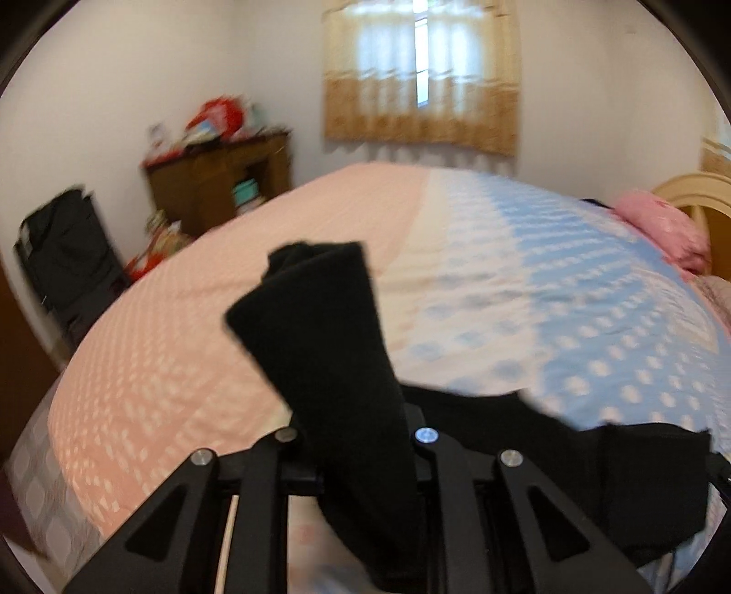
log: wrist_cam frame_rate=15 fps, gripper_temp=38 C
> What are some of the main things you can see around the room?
Bed, black fabric, curtains, wooden cabinet, pink pillow
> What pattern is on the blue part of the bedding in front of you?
The blue part of the bedding has pale, whitish dots on it.
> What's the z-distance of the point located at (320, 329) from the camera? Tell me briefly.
Approximately 0.075 metres.
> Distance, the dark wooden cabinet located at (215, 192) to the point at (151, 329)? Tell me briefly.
I'd say 1.539 metres.
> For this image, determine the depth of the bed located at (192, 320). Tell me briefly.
Looks like 0.280 metres.
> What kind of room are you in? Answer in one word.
Bedroom
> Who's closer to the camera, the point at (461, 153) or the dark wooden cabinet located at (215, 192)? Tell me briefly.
The dark wooden cabinet located at (215, 192).
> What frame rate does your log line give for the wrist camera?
The log line gives a wrist camera frame rate of 15 fps.
